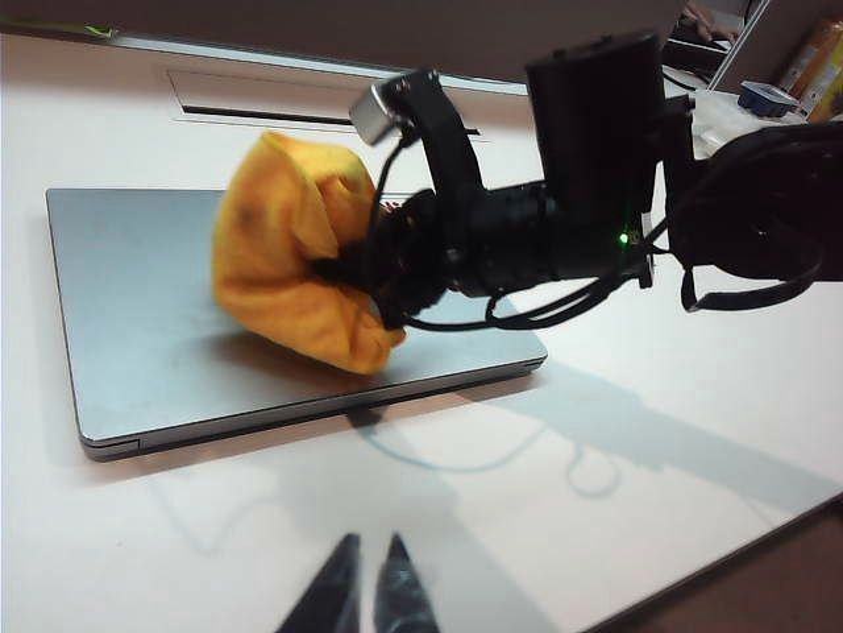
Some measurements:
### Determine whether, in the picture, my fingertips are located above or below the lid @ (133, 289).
The fingertips appear below the lid @ (133, 289) in the picture.

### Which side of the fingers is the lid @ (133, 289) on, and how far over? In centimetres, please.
Probably 18.9 centimetres left.

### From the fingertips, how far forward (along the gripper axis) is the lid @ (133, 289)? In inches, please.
11.2 inches more.

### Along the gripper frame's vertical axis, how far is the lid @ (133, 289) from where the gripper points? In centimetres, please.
It's 9.4 centimetres down.

